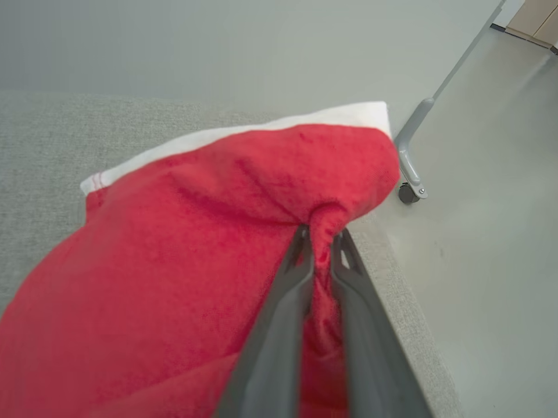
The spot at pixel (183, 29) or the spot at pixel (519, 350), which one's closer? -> the spot at pixel (183, 29)
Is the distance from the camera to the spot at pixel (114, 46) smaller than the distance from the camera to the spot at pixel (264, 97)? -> yep
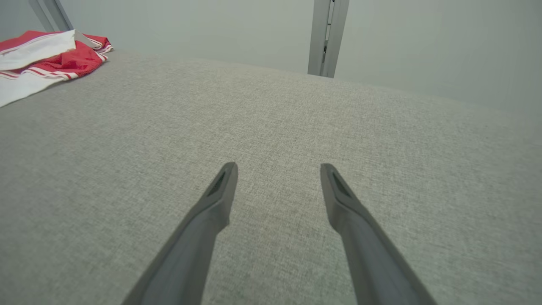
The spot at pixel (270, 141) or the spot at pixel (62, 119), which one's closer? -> the spot at pixel (270, 141)
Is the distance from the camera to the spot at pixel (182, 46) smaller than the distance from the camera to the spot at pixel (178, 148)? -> nope
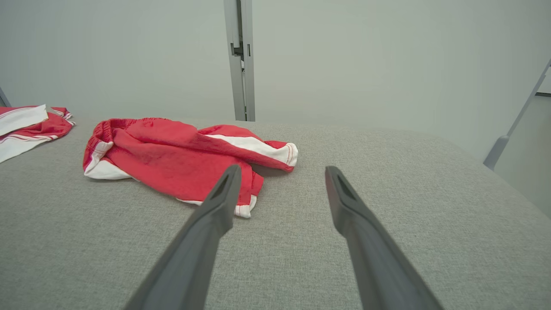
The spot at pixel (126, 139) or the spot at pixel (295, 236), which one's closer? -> the spot at pixel (295, 236)
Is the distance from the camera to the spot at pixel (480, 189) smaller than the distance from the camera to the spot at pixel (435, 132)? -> yep
